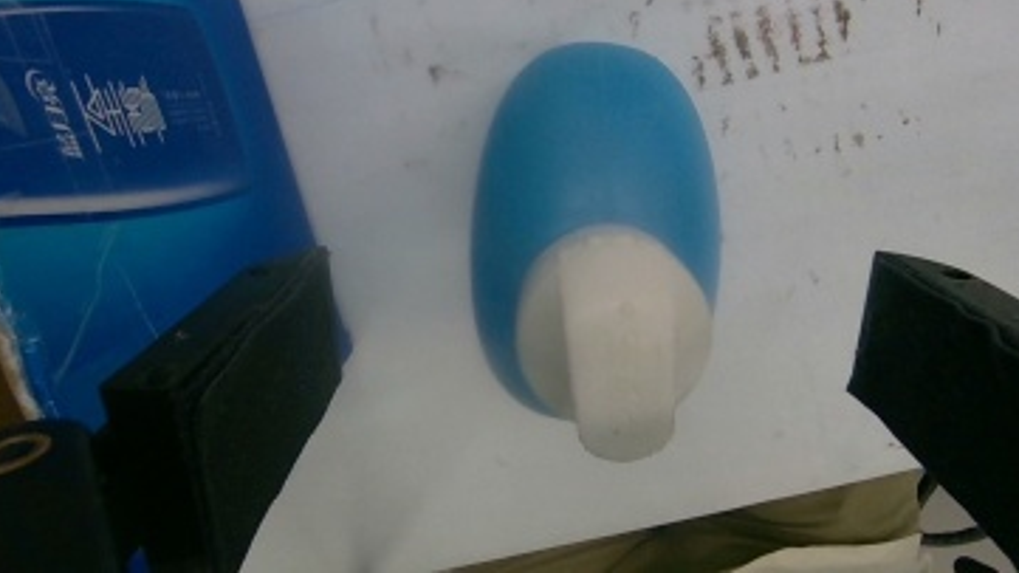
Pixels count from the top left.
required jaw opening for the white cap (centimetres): 3
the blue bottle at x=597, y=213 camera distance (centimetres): 11
